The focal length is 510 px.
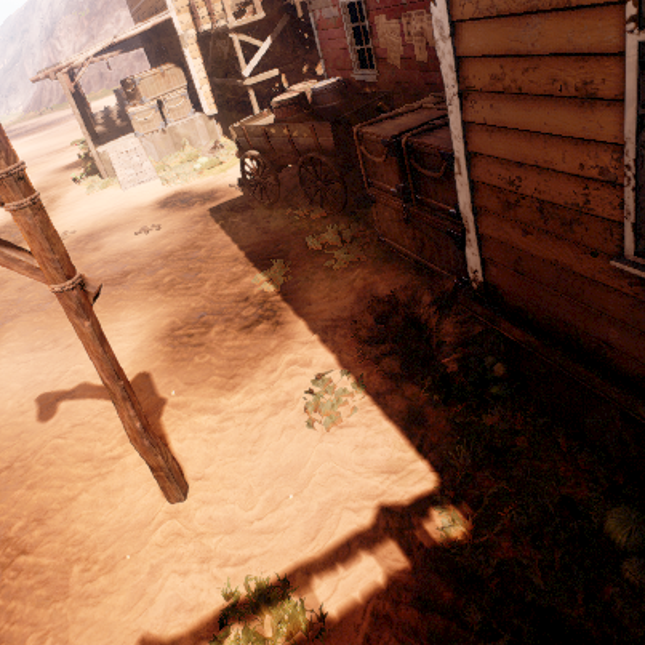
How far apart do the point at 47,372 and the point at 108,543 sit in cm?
336

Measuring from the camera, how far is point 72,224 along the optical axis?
12.4 metres

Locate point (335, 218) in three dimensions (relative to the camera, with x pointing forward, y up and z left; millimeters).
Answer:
(8755, 1823, -206)

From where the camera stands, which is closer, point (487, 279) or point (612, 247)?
point (612, 247)

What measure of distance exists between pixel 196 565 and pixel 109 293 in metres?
5.65

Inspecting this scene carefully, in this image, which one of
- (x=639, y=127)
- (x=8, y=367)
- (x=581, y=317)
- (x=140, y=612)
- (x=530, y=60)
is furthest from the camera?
(x=8, y=367)

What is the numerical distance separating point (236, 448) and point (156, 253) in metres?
5.67

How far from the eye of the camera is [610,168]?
264cm

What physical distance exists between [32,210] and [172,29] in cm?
1499

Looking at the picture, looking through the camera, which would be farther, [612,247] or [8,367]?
[8,367]

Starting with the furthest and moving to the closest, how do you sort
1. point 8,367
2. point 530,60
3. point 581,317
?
point 8,367 → point 581,317 → point 530,60

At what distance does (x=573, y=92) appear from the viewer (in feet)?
8.45

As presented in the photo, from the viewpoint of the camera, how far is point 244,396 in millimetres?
5604

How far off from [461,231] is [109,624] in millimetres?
4675

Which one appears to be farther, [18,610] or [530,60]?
[18,610]

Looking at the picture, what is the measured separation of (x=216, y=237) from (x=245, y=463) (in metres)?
5.54

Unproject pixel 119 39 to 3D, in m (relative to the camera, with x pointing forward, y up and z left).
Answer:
(13.80, 8.48, 6.08)

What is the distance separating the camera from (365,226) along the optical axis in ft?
26.4

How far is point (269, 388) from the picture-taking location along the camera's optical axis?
5.57 metres

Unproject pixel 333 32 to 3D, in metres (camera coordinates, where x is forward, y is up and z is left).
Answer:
(10.15, 6.13, -0.25)

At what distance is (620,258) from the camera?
111 inches

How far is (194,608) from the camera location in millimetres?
3898

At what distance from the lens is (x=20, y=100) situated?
59222 millimetres
